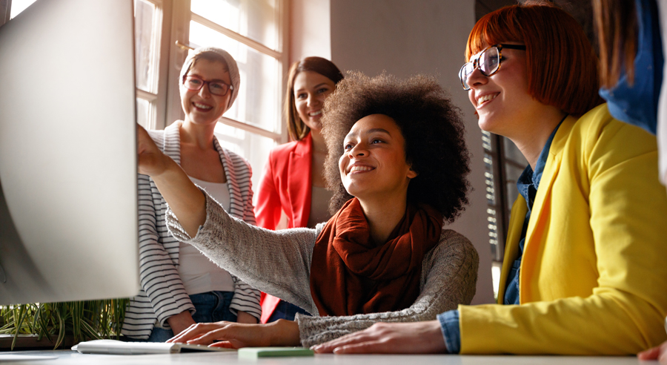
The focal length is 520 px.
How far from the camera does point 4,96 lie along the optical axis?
812 millimetres

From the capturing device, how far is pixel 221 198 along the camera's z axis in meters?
1.95

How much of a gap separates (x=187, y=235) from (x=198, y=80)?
88 centimetres

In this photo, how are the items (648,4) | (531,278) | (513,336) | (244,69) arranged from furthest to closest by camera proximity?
1. (244,69)
2. (531,278)
3. (513,336)
4. (648,4)

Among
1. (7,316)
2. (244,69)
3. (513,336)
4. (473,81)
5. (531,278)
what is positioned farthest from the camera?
(244,69)

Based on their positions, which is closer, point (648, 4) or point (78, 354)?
point (648, 4)

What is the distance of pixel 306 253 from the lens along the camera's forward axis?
1600 mm

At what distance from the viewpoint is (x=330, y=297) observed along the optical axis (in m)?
1.45

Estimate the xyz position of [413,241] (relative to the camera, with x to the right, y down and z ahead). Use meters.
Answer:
(0.22, 0.16, 1.46)

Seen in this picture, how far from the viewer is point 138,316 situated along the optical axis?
1695 mm

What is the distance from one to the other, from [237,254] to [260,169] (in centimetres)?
173

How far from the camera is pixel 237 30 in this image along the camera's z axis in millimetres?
3100

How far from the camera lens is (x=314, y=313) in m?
1.51

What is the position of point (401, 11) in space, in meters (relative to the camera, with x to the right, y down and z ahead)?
(0.48, -1.21, 3.70)

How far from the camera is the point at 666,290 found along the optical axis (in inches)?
30.6

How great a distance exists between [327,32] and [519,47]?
186 centimetres

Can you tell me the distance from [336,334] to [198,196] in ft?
1.67

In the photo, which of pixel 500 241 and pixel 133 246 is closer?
pixel 133 246

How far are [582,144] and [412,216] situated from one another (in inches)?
27.0

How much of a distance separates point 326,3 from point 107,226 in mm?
2752

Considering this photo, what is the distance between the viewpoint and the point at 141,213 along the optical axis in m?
1.72

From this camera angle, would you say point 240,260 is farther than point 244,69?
No

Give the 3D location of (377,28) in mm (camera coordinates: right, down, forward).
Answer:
(289, -1010, 3430)
